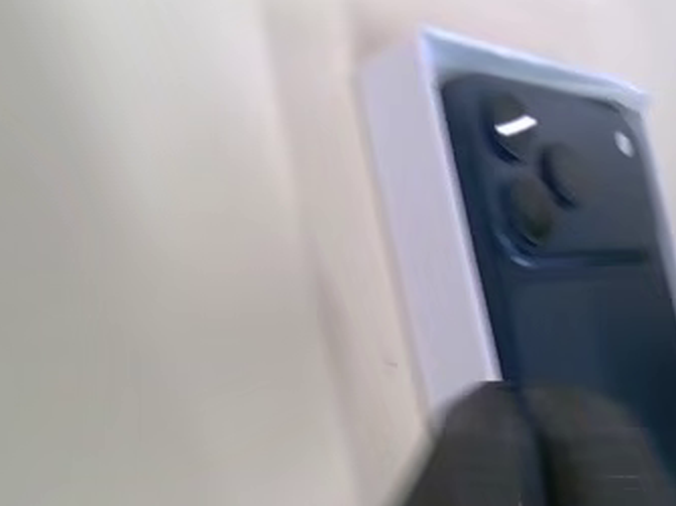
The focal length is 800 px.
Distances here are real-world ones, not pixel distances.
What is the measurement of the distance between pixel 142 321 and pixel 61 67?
0.046m

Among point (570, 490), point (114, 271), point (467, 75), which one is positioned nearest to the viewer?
point (570, 490)

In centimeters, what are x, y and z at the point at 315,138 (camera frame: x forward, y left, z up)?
(18.4, 0.4, 2.5)

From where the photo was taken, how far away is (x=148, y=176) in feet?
0.503

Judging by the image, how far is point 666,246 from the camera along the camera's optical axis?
0.230 m

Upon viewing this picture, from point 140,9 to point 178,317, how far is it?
6.2 cm

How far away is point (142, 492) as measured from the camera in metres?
0.130

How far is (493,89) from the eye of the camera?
0.660ft

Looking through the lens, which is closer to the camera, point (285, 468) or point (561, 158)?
point (285, 468)

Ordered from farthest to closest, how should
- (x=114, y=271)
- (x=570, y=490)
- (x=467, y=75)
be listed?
(x=467, y=75), (x=114, y=271), (x=570, y=490)

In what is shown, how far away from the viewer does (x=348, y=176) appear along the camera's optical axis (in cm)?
18.6

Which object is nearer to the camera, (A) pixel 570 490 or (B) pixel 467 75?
(A) pixel 570 490

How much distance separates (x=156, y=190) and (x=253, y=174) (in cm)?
2.3

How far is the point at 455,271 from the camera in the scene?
0.175 metres

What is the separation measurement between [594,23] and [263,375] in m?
0.196

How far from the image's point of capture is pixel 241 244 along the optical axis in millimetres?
162

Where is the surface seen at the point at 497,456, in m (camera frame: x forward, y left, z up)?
(0.071, -0.015, -0.019)

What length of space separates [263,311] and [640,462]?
10.1 centimetres

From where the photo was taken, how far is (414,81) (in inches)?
7.32

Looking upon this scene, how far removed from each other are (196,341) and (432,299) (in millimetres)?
56

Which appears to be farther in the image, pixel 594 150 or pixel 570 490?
pixel 594 150

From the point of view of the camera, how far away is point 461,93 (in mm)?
194

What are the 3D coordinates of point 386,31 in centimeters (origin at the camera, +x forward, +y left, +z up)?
(21.0, -1.3, 5.7)
